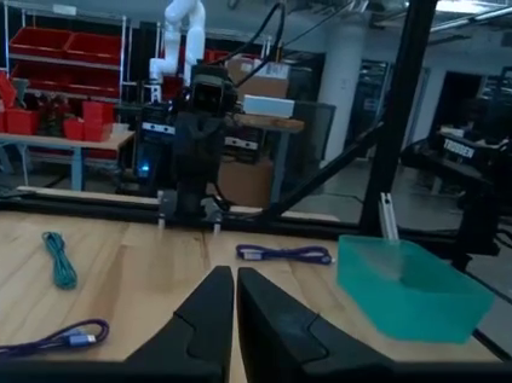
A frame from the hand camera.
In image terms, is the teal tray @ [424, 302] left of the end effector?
No.
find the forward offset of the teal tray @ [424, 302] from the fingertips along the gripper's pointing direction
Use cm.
Estimated 28.9 cm.
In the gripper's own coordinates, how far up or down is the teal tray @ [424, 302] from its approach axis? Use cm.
Move the gripper 18.3 cm down.
